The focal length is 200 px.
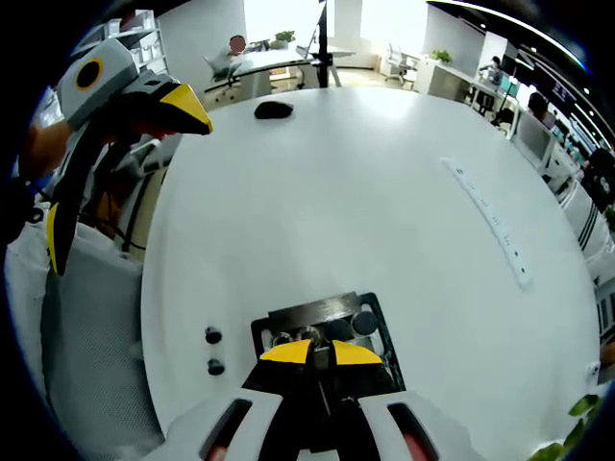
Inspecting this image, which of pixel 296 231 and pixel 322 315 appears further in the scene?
pixel 296 231

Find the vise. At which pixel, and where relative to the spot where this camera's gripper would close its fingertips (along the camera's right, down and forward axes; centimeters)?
(287, 326), offset (-2.8, 0.5, 3.1)

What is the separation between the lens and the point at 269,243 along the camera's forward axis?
0.806 feet

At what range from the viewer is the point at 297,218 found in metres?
0.263

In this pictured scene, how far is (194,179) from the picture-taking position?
1.027 feet

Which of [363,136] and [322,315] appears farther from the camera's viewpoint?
[363,136]

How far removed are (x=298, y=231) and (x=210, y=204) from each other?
15.1 cm

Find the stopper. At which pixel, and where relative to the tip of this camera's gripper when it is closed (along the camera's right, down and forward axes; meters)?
[366,324], offset (0.032, -0.003, 0.014)

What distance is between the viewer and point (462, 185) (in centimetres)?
30.6

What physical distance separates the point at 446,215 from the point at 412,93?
2.066 feet

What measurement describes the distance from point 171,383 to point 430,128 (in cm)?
71.9

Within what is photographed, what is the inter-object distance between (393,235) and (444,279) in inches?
3.49

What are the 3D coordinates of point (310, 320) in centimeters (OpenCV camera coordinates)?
(-0.5, 6.2, 15.9)

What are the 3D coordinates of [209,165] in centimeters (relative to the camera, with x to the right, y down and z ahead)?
(-20.5, -15.1, 32.8)

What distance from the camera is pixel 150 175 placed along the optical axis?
4.609 feet

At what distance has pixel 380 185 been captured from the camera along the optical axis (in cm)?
29.4

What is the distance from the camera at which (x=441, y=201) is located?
0.928 ft

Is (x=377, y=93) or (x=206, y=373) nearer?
(x=206, y=373)

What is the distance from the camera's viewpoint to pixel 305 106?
443 mm
